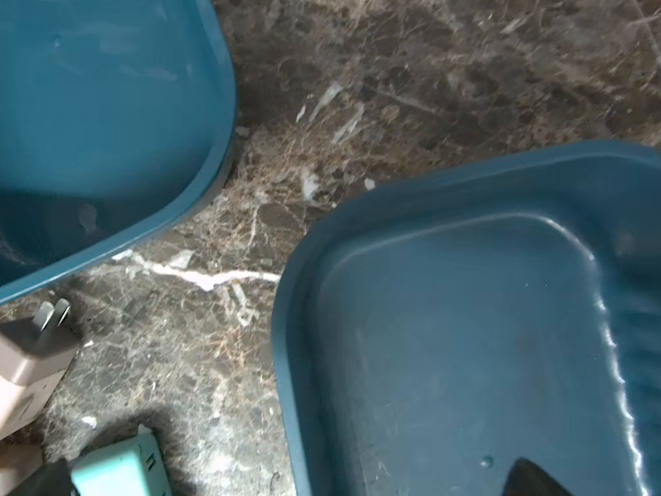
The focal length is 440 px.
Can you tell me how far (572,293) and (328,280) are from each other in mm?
117

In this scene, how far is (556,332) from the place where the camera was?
0.225 m

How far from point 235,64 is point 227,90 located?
0.076 metres

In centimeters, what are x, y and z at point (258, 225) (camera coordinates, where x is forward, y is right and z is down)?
(22.1, -3.8, -1.1)

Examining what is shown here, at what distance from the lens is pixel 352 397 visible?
8.59 inches

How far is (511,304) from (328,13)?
0.164m

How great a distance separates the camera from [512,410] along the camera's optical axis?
22.3 centimetres

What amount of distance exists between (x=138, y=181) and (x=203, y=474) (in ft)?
0.468

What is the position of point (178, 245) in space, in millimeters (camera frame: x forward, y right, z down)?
(220, -80, -1)

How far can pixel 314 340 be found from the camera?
8.39 inches

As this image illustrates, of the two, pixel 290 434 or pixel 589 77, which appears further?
pixel 589 77

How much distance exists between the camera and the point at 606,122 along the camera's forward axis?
0.231m

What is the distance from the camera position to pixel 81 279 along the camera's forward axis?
217 millimetres

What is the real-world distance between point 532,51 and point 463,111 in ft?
0.146

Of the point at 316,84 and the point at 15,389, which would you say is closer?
the point at 15,389

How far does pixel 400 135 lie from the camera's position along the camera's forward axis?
0.226m

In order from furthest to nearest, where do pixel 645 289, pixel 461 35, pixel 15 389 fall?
pixel 461 35, pixel 645 289, pixel 15 389

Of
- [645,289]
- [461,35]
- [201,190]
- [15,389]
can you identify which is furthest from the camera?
[461,35]

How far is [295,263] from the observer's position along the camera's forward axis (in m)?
0.156

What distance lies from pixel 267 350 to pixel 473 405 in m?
0.102

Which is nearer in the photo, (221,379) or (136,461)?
(136,461)

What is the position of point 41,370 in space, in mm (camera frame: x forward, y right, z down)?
(185, -131, 52)

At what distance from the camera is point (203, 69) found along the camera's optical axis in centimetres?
22.0
